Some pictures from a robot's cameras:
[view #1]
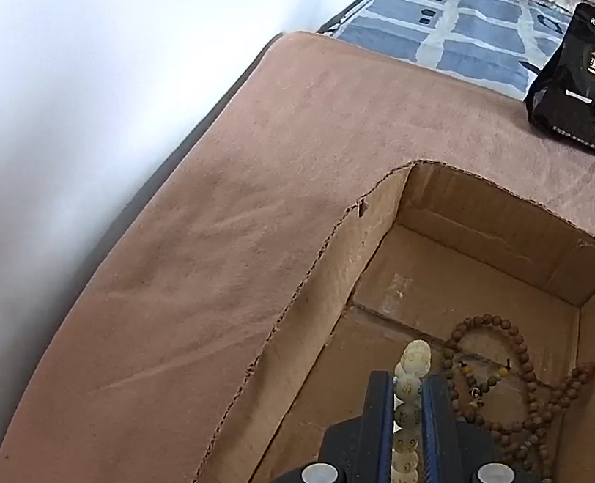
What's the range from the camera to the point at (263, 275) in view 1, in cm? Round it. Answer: 30 centimeters
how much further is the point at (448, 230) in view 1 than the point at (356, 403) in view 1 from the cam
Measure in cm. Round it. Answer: 7 centimeters
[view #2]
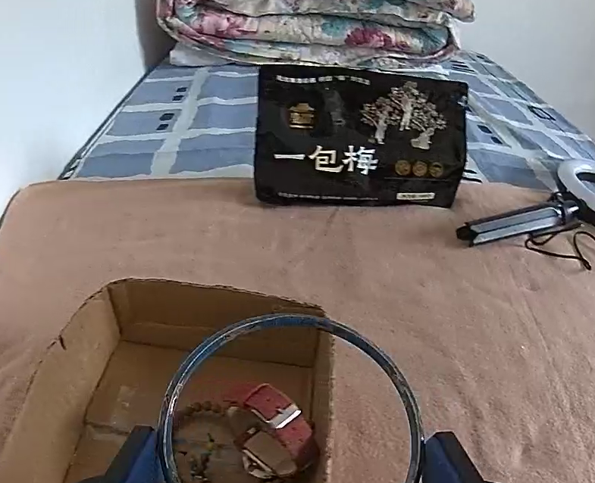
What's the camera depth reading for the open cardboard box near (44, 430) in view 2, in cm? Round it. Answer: 24 centimeters
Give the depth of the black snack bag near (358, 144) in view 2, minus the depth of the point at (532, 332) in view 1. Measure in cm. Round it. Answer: 24 centimeters
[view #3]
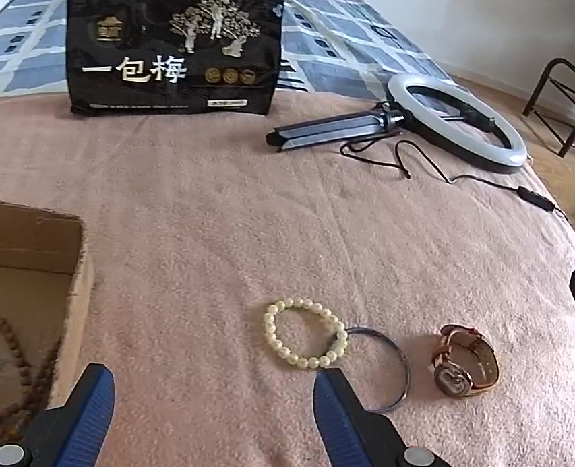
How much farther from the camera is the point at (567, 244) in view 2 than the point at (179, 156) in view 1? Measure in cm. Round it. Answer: 11 centimeters
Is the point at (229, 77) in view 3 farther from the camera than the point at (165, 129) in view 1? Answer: Yes
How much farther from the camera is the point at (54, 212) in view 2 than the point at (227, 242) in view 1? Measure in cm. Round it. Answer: 17 centimeters
